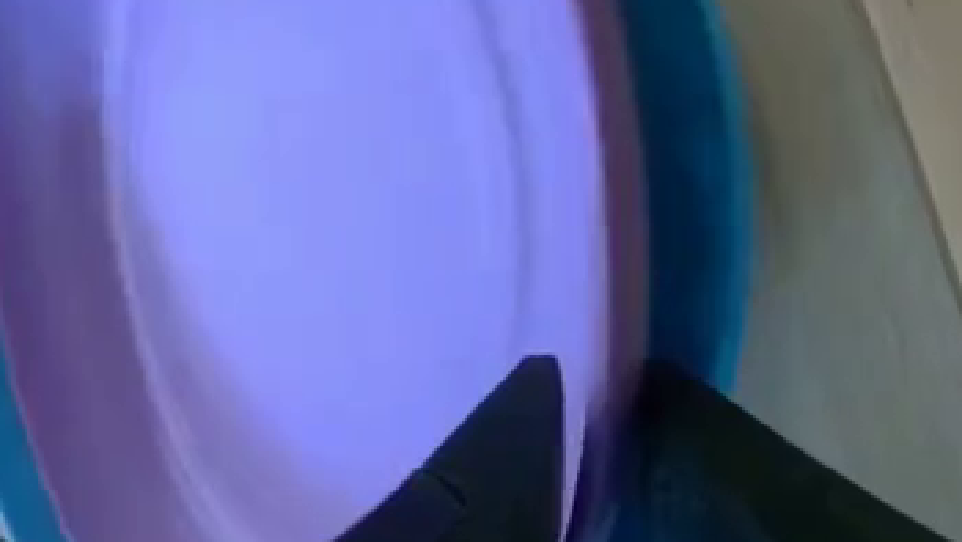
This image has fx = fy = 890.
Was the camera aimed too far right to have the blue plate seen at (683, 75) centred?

no

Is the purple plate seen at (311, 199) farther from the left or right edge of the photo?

right

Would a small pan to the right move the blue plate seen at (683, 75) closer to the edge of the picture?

no

